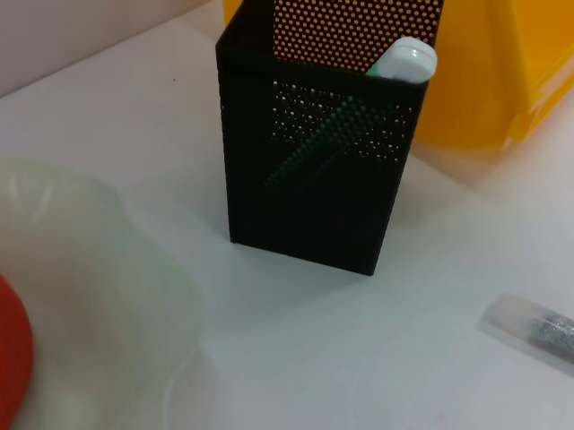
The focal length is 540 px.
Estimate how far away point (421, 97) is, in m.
0.174
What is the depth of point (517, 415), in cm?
21.5
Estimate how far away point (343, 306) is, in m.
0.243
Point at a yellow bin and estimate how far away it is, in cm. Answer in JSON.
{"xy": [505, 51], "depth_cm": 23.6}
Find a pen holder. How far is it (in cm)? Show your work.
Location: (317, 136)
Opposite edges: (221, 113), (403, 165)
Size in pixels = sqrt((403 - 221)^2 + (165 - 113)^2) = 189 px
Actual size ≈ 6.9 cm
Distance from the camera = focal length * actual size / size in pixels = 540 * 6.9 / 189 = 19.7 cm
